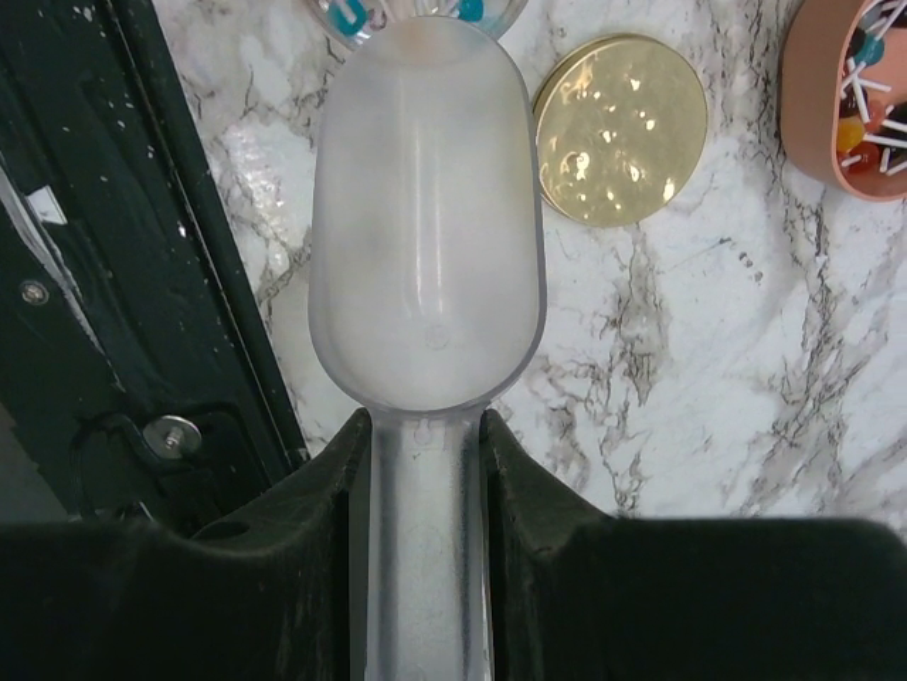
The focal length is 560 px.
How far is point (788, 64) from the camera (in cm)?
24.4
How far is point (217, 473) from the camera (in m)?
0.325
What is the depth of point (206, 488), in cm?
32.8
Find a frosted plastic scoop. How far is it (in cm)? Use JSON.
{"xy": [427, 284], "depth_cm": 12.3}
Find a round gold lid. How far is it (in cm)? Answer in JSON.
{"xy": [621, 114], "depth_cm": 24.7}
